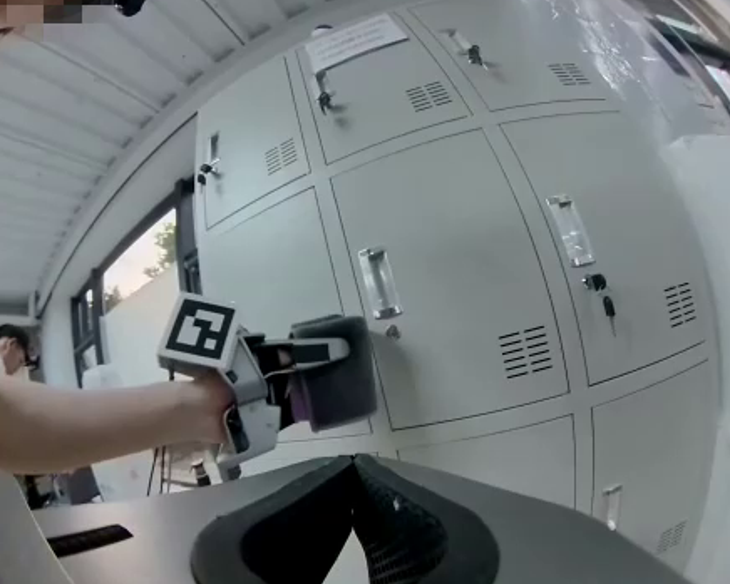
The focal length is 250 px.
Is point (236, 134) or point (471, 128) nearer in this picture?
point (471, 128)

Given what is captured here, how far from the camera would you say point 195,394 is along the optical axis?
18.9 cm

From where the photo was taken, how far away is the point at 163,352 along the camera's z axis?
17.2cm

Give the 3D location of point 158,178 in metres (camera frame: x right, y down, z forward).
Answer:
(-1.504, -0.907, 1.511)

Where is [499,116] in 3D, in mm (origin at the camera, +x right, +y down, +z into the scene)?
(221, -295, 361)

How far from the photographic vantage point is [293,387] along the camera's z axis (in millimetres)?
245

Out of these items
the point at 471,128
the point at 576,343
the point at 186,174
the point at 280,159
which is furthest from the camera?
the point at 186,174

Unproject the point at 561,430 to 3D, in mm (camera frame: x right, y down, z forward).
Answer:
(278, 181, 269)

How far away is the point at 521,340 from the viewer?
1.007 ft

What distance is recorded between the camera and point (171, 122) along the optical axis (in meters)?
1.237

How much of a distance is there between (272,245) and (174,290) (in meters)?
1.546

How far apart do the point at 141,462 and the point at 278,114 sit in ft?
5.402

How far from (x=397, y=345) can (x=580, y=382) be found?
10.39 inches

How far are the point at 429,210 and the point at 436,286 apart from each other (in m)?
0.115

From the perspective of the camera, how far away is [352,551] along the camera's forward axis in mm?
305

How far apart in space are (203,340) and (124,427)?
0.390ft

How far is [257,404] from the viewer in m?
0.204

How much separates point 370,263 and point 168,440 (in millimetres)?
335

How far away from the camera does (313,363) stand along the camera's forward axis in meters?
0.245

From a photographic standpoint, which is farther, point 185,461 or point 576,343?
point 185,461

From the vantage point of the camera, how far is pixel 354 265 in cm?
38.6

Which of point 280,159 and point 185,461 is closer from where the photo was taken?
point 280,159

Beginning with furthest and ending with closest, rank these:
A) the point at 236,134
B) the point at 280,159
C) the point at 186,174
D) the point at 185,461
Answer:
the point at 186,174 → the point at 185,461 → the point at 236,134 → the point at 280,159
